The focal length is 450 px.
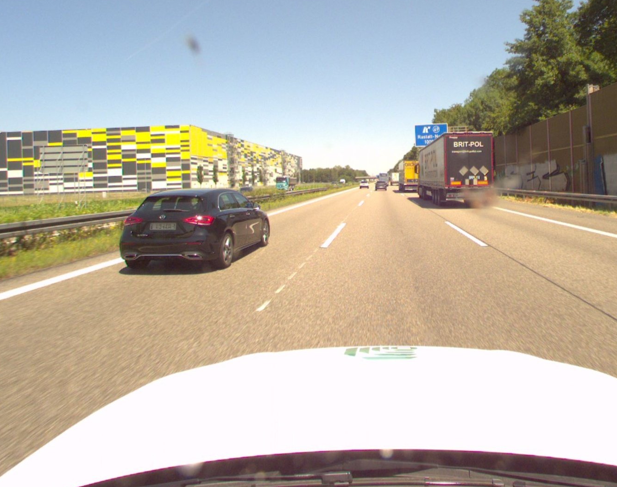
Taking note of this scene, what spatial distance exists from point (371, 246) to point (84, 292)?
571 cm

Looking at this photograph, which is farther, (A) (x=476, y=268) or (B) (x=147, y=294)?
(A) (x=476, y=268)

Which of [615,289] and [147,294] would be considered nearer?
[615,289]

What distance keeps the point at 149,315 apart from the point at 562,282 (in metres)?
5.53

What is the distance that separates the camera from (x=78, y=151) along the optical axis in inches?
1745

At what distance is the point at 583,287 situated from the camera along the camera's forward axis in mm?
5870

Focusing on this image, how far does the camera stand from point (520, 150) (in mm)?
38043

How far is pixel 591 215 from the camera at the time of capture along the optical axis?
55.8 ft

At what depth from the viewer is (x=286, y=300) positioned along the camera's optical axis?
610 cm

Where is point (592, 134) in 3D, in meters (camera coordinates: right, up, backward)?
(15.29, 5.62, -21.65)

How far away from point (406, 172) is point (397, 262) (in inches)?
1770

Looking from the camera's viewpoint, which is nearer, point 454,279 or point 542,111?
point 454,279

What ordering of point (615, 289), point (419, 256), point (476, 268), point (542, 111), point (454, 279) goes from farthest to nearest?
point (542, 111) > point (419, 256) > point (476, 268) > point (454, 279) > point (615, 289)

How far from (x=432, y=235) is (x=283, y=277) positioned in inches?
241

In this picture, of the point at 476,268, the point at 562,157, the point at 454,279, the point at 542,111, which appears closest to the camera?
the point at 454,279

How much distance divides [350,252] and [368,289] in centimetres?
340

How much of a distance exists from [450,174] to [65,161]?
123 feet

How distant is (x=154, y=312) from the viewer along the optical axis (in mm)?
5845

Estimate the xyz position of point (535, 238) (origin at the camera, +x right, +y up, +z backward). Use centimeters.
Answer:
(576, 9, -1075)

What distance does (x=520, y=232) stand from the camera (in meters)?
12.2

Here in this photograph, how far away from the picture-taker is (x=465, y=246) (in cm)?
1002

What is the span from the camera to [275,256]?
9587 mm

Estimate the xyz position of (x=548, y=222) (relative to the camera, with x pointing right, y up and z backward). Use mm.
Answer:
(8237, 645, -14381)
